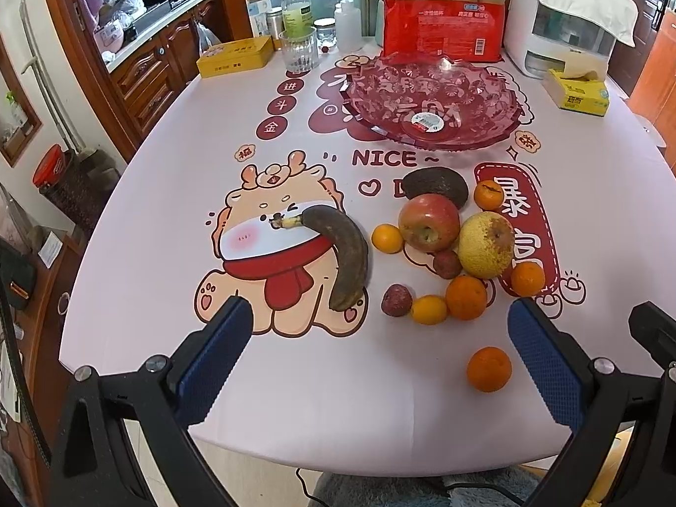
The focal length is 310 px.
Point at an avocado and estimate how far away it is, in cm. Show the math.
Pixel: (437, 180)
Opposite edges: (403, 178), (468, 191)
Size in the image = sqrt((468 - 403)**2 + (191 - 178)**2) = 66 px
True size ~ 8.0 cm
Depth = focal length * true size / size in the image = 310 * 8.0 / 66 = 37.6 cm
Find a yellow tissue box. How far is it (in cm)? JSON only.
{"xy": [250, 52], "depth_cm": 58.6}
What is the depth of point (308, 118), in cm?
49.2
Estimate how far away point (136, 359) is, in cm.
25.4
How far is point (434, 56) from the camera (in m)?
0.499
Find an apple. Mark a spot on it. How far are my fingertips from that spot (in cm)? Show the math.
Where the fingertips would meet: at (376, 292), depth ~ 13.1 cm
Apple: at (429, 224), depth ~ 30.4 cm
Forward = object depth - fingertip depth = 30.4 - 13.1 = 17.3 cm
Right of the fingertips ~ 5.3 cm
Down from the fingertips ~ -2.3 cm
Total distance = sqrt(forward**2 + right**2 + down**2) = sqrt(17.3**2 + 5.3**2 + (-2.3)**2) = 18.2 cm
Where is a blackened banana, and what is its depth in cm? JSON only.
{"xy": [324, 220], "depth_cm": 34.2}
